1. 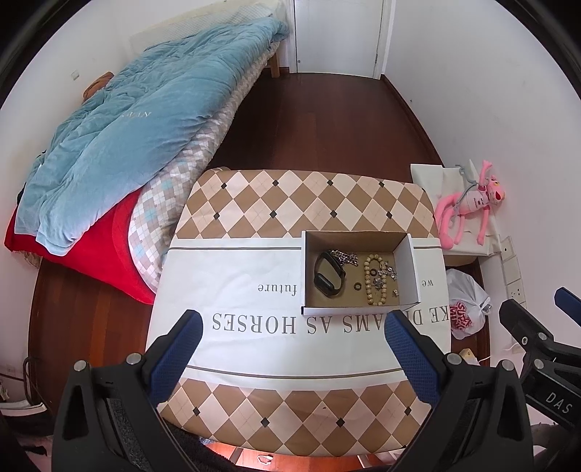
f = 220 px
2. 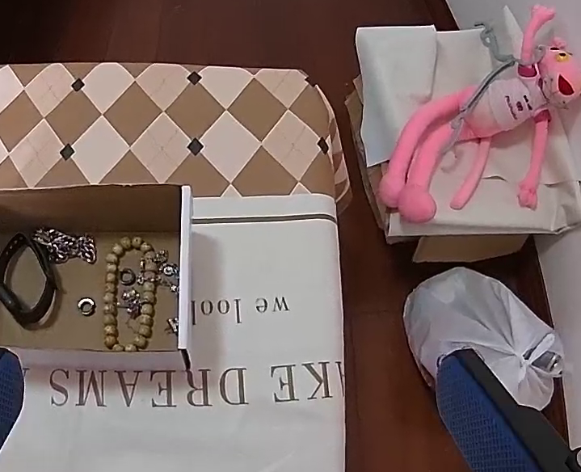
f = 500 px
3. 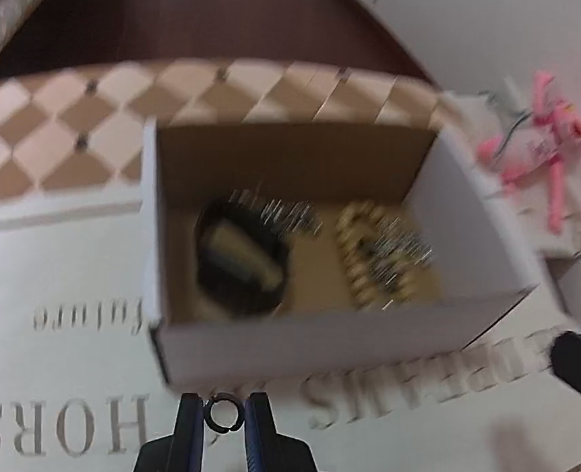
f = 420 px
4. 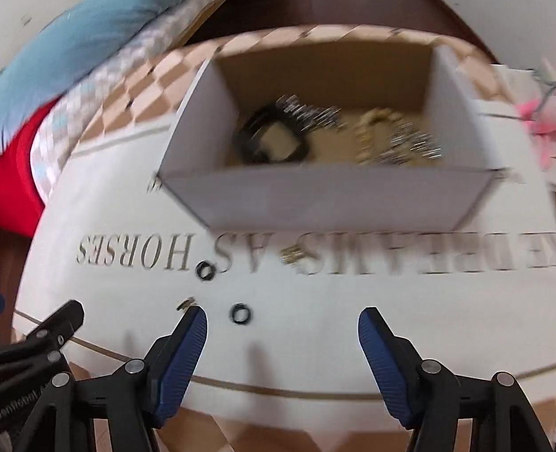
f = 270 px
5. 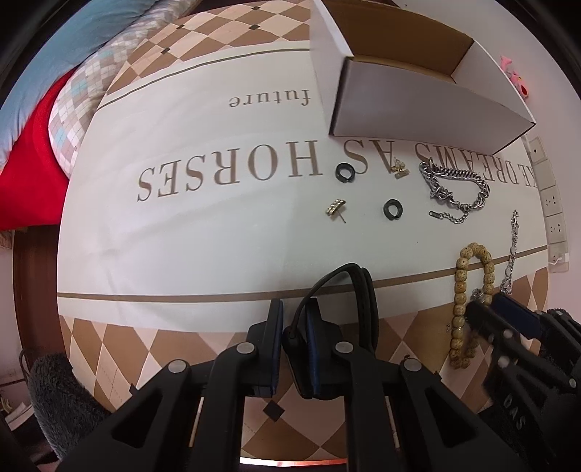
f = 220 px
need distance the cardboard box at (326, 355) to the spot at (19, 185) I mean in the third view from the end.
243 mm
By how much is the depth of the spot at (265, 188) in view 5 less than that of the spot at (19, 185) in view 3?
113 mm
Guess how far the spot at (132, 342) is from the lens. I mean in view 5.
129 mm
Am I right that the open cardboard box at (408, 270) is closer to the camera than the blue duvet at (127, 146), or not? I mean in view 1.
yes
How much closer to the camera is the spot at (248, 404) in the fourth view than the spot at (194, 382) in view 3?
50 mm
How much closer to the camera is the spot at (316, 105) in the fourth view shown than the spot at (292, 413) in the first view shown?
64 mm
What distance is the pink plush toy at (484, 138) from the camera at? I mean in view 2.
838 mm
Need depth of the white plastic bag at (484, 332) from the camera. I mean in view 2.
724 mm
